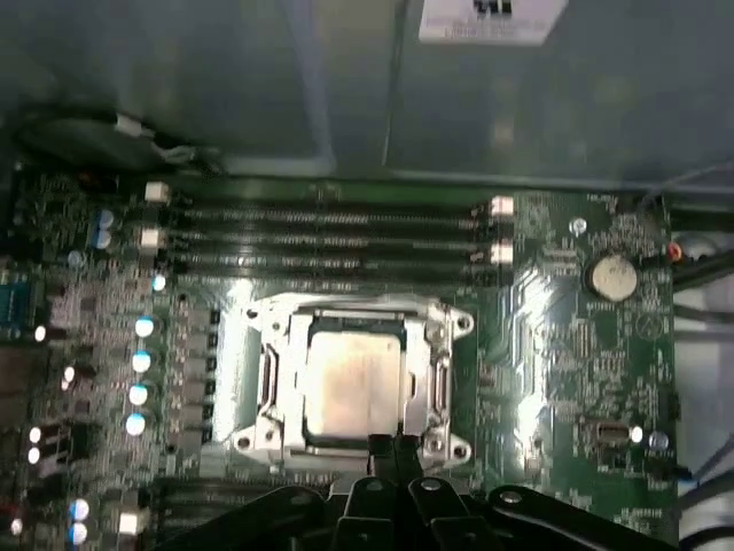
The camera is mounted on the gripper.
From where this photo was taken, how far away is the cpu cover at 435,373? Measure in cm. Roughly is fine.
20 centimetres from the camera.

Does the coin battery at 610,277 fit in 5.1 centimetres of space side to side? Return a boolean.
True

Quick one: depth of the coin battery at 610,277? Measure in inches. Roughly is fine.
Estimated at 8 inches.

